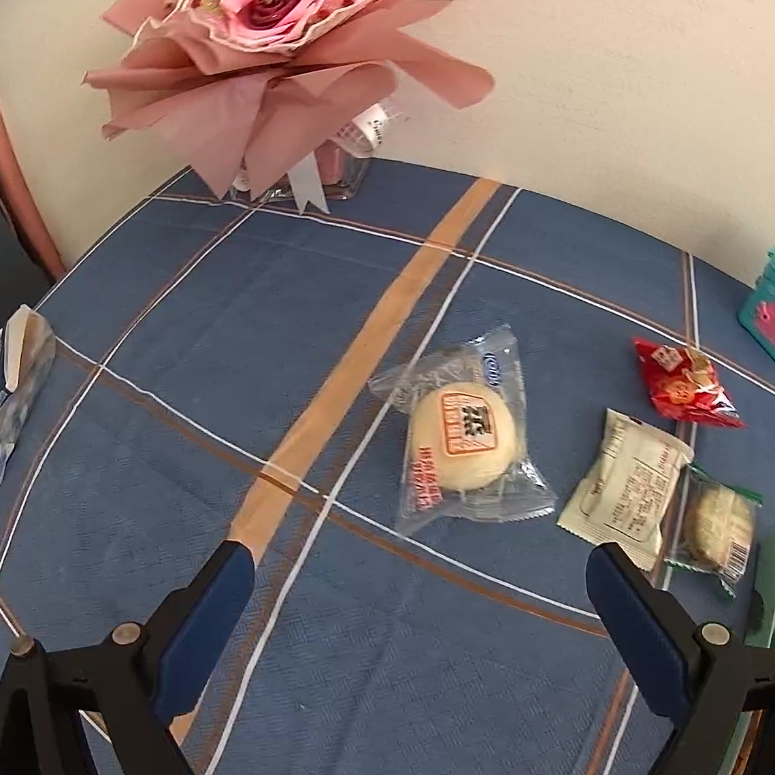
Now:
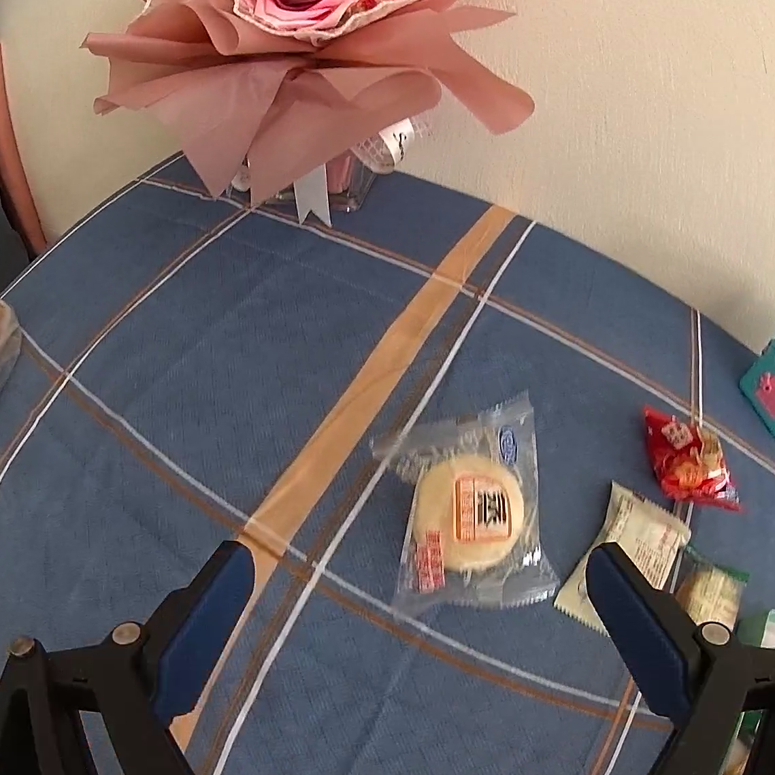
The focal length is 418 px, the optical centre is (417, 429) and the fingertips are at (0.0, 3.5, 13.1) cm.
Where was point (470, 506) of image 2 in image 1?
[456, 420]
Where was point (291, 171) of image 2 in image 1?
[282, 167]
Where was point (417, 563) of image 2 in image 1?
[415, 483]
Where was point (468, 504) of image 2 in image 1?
[454, 419]
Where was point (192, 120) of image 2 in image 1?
[191, 132]
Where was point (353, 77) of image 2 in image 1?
[321, 78]
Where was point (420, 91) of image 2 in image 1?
[380, 80]
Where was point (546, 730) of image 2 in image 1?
[560, 654]
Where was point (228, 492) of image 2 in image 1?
[248, 442]
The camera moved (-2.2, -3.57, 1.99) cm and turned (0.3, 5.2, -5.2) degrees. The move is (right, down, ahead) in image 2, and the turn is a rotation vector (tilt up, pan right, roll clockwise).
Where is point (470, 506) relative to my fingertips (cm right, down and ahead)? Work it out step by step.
In image 1: (456, 420)
Lens distortion: small
With the camera's turn undone = (456, 420) rotated by (-0.3, -5.2, 5.2) degrees = (419, 424)
Shift in y = 424 - 506 = -82 px
Pixels from centre = 424 - 429 = -5 px
Depth = (focal length × move down - pixels from centre × move ahead) / shift = (418 × (-3.57) - (-5) × 1.99) / (-82) = (-1492.26 - (-9.95)) / (-82) = -1482.31 / (-82) = 18.1 cm
Right of the camera = (x - centre x) × depth / focal length = (470 - 417) × 18.1 / 418 = 2.3 cm
Down from the camera = (y - centre y) × depth / focal length = (506 - 429) × 18.1 / 418 = 3.3 cm
From the fingertips = (right, down, depth) - fingertips = (2.3, 3.3, 18.1) - (0.0, 3.5, 13.1) = (2.3, -0.2, 5.0) cm
Would closing now pinch that exact spot? no
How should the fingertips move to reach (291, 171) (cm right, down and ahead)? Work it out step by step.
In image 1: (282, 167)
Lens distortion: too large to triangulate
Estimated depth ≈ 21.5 cm
Right of the camera ≈ -7.8 cm
Down from the camera ≈ -16.0 cm
From the fingertips = (right, down, depth) - fingertips = (-7.8, -16.0, 21.5) - (0.0, 3.5, 13.1) = (-7.8, -19.5, 8.4) cm
Would closing now pinch that exact spot? no
